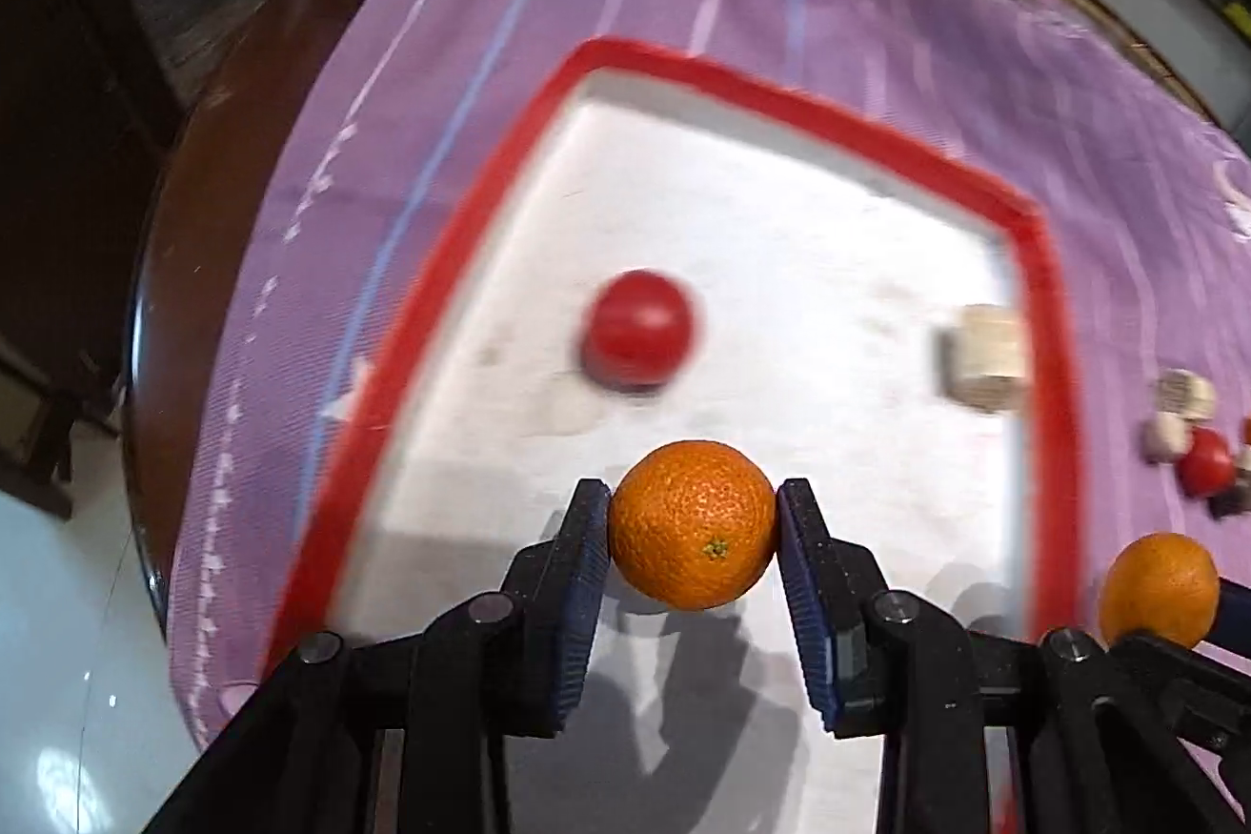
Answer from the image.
Q1. How much jaw opening does the small red fruit located at (640, 323) require? No need to be exact.
A1. about 0.03 meters

Q2. What is the depth value of the small red fruit located at (640, 323)? No need to be exact.
A2. about 0.15 meters

Q3. the depth at the orange located at (694, 512)? No need to be exact.
A3. about 0.11 meters

Q4. How distant is the small red fruit located at (640, 323) from the orange located at (694, 512)? No need to be exact.
A4. about 0.06 meters

